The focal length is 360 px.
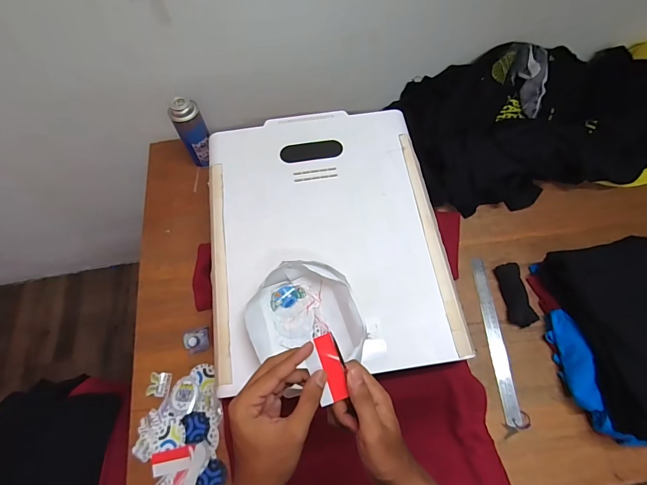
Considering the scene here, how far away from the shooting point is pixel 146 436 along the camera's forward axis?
64.4 cm

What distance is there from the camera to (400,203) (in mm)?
657

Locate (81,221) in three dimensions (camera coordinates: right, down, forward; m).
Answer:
(-1.053, -0.090, 1.577)

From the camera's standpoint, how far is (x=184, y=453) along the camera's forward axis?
2.106 feet

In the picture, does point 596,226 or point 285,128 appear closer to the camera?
point 285,128

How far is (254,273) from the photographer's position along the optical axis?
61.3 cm

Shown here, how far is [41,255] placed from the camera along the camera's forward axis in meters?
1.595

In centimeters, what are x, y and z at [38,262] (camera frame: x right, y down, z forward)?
(-125.8, 8.6, 160.0)

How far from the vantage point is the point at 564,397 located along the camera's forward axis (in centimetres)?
67.2

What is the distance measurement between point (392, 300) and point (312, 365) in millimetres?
238

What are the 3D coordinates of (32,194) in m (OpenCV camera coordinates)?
(-1.170, -0.193, 1.457)

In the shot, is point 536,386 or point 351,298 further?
point 536,386

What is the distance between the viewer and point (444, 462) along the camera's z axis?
2.066 feet

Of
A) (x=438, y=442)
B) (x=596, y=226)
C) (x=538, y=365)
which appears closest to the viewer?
(x=438, y=442)

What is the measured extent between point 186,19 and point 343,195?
47.3 cm

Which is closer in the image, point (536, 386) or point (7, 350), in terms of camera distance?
point (536, 386)

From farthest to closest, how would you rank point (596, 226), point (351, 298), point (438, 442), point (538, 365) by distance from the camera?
point (596, 226), point (538, 365), point (438, 442), point (351, 298)

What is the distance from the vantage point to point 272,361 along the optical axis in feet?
1.239

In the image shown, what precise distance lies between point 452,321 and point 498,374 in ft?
0.705

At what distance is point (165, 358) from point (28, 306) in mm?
1297

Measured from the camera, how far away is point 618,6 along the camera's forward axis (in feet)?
2.866

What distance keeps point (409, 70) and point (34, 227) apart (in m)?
1.613

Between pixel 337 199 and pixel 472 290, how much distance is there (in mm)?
356
